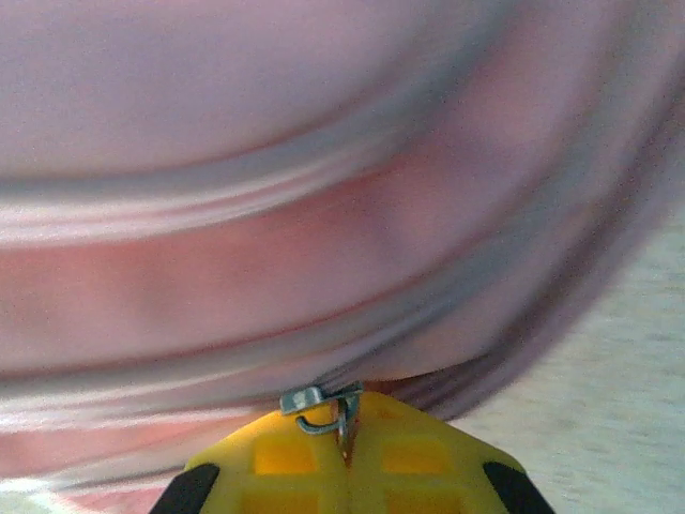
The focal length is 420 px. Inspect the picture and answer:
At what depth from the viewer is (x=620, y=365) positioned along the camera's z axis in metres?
0.152

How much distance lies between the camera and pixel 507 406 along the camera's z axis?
0.164m

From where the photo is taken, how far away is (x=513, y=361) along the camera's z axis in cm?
15.2

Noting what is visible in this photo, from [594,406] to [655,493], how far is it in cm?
4.1

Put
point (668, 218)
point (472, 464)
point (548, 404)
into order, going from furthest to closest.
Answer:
1. point (548, 404)
2. point (668, 218)
3. point (472, 464)

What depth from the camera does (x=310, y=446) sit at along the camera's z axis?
0.239 ft

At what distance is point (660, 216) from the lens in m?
0.139

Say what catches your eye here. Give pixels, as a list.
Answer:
- pink bag [321,162]

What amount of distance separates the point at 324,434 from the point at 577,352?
121 millimetres

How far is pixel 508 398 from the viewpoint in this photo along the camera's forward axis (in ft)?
0.535

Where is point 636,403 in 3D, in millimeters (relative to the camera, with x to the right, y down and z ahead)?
(108, 52, 153)

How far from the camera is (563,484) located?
0.540 ft

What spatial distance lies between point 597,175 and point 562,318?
0.051m

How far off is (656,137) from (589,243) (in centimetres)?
3.7

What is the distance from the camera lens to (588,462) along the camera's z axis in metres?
0.161

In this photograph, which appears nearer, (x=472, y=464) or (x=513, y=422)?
(x=472, y=464)

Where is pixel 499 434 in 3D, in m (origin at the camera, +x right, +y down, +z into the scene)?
(0.062, 0.069, 0.167)

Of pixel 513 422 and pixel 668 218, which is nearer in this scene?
pixel 668 218
